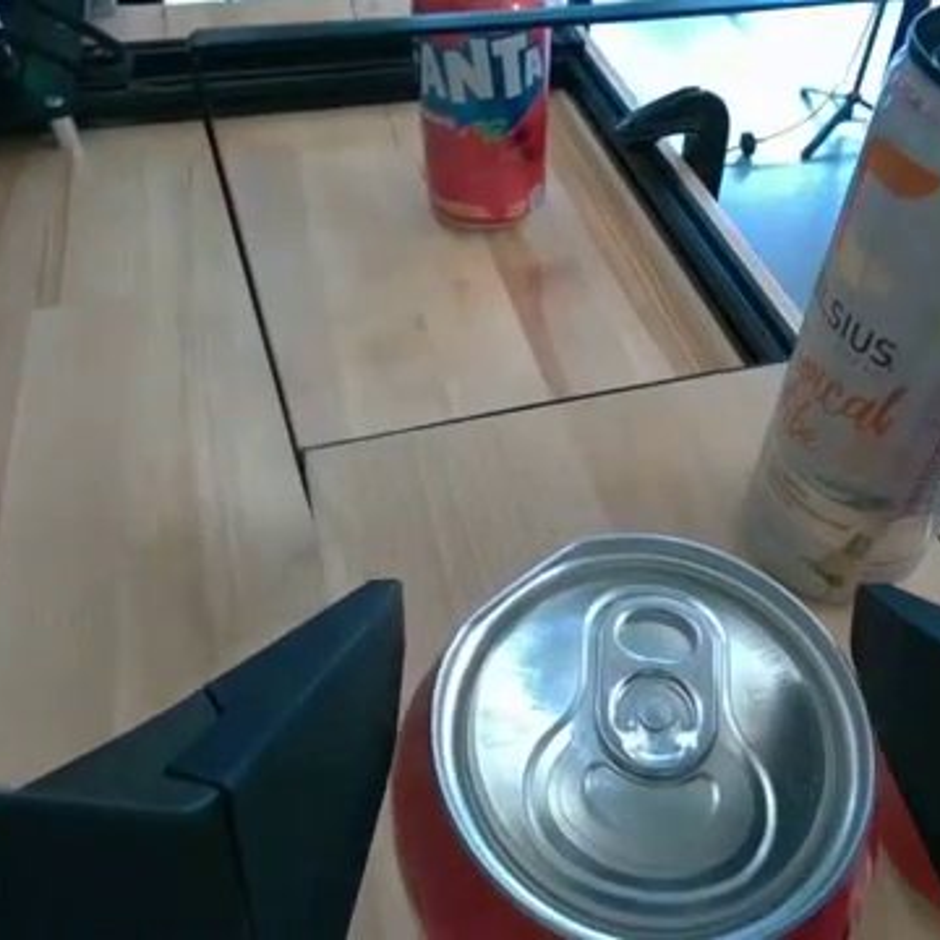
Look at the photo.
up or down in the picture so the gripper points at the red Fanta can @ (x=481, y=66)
up
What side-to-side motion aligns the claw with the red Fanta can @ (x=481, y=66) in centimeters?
left: 5.1
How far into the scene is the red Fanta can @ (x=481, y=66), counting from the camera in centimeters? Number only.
39.0
